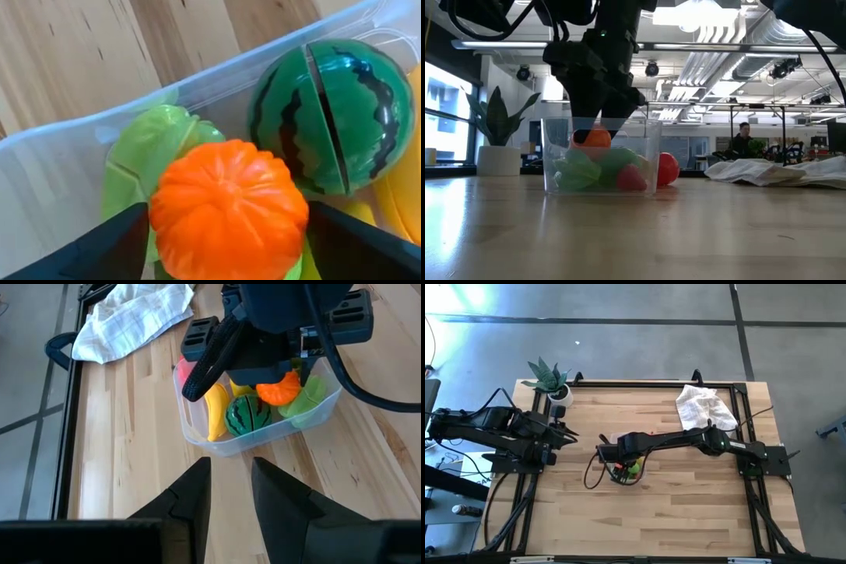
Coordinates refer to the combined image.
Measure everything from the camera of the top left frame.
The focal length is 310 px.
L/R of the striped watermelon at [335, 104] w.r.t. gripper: Right
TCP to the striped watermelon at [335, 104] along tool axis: 0.7 centimeters
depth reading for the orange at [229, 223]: 8.8 centimeters
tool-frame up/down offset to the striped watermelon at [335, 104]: Up 3.8 centimeters
